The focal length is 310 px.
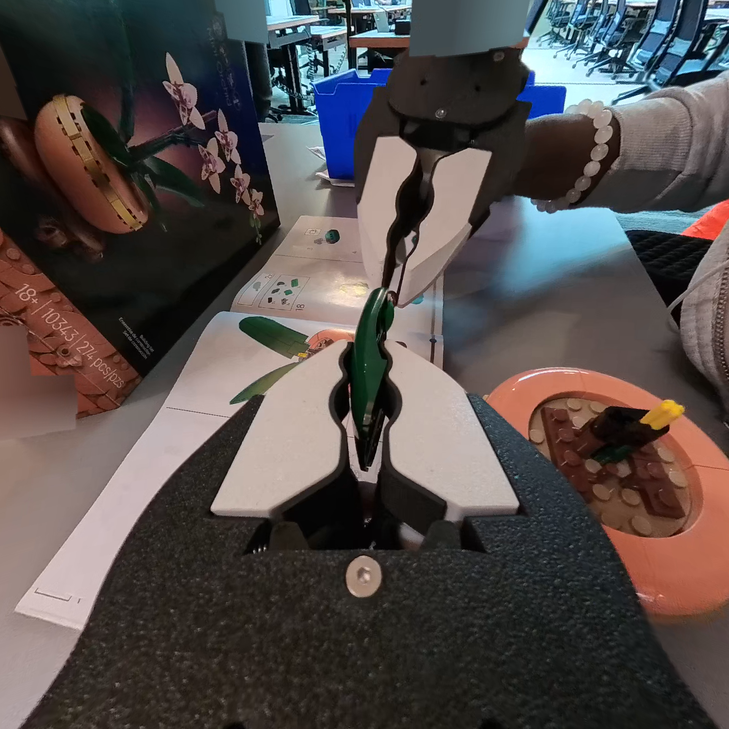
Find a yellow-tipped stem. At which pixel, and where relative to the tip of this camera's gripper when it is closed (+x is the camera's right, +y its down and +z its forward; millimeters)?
(631, 426), offset (70, 25, -64)

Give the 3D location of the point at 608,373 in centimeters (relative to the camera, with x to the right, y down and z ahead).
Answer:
(16.7, 0.6, 20.9)

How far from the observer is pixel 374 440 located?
0.371ft

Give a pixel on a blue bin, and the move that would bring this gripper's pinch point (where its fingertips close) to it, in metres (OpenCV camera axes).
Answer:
(339,118), offset (-0.030, -0.290, 0.228)

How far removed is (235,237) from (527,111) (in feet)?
0.782

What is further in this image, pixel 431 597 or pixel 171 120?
pixel 171 120

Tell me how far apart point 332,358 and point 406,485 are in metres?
0.056

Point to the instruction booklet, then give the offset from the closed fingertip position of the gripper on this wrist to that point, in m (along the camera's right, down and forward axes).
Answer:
[276,287], offset (-0.080, -0.060, 0.133)

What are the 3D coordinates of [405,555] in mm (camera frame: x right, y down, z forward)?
(7, 33, 52)

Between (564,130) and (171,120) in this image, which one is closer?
(171,120)

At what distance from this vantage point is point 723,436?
0.177 metres

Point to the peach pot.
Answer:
[513,388]

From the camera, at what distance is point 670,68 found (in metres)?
2.479

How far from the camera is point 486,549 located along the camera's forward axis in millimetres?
57

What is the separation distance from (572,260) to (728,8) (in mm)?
5072

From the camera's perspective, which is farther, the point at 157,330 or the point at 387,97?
the point at 157,330

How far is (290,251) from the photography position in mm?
323

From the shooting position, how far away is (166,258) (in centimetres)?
21.3

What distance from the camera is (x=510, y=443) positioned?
78 mm

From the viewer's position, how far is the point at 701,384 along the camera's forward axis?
7.93 inches

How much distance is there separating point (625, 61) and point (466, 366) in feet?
19.448
